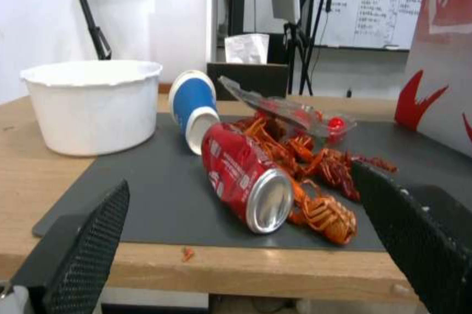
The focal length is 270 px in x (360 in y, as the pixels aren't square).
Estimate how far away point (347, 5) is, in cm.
246.6
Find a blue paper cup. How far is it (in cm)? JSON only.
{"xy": [193, 92], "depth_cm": 45.1}
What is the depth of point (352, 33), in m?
2.538
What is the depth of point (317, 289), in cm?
23.6
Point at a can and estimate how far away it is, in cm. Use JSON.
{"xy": [246, 179], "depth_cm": 26.8}
